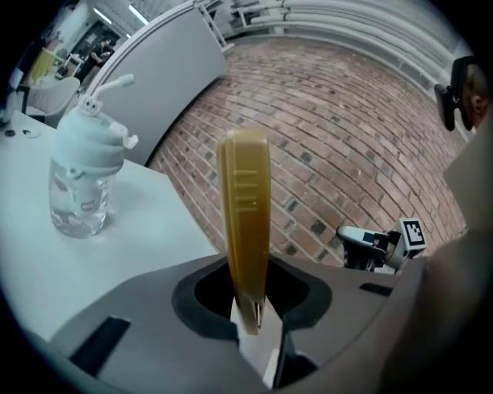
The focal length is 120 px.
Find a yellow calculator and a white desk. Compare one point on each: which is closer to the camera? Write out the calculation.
Yellow calculator: pixel (245, 207), depth ≈ 6.7 cm
White desk: pixel (147, 231), depth ≈ 17.8 cm
Comparison: 6.7 < 17.8
Closer to the camera: yellow calculator
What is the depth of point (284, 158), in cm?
41.6
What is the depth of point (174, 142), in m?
0.671
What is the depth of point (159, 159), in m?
0.704
